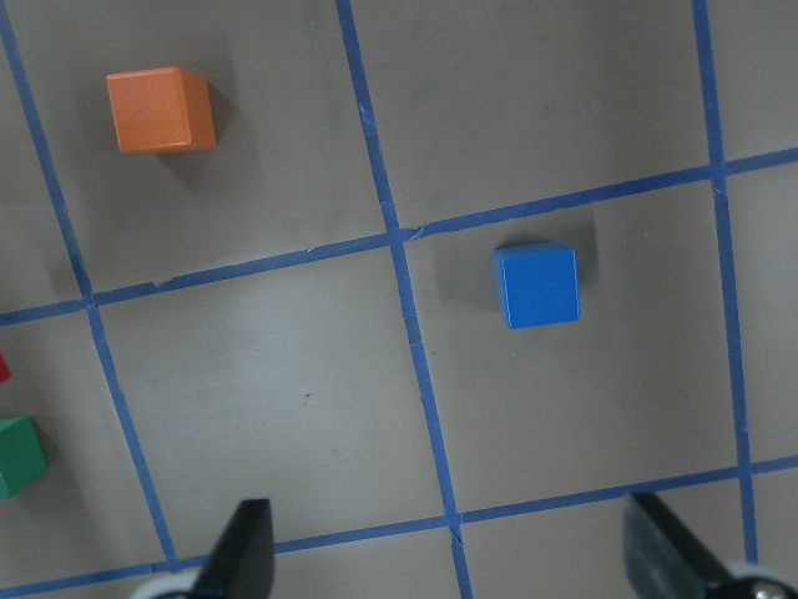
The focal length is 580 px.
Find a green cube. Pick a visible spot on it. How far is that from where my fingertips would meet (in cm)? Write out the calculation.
Where the fingertips would meet: pixel (444, 508), depth ~ 16.0 cm
Green cube: pixel (23, 462), depth ~ 45.9 cm
Forward = object depth - fingertip depth = 45.9 - 16.0 = 29.9 cm
Right of the fingertips ~ -31.3 cm
Down from the fingertips ~ 7.2 cm
Straight-line distance = sqrt(forward**2 + right**2 + down**2) = sqrt(29.9**2 + (-31.3)**2 + 7.2**2) = 43.9 cm
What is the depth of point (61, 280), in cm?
45.1
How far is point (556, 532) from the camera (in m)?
0.478
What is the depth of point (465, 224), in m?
0.428
